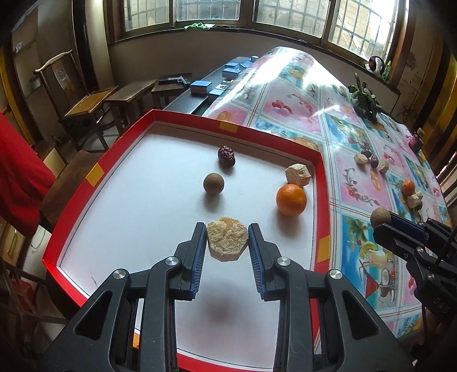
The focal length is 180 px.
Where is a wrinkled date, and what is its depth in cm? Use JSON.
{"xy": [226, 155], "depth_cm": 20.4}
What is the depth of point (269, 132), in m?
0.28
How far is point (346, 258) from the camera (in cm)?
16.0
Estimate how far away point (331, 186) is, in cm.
22.3
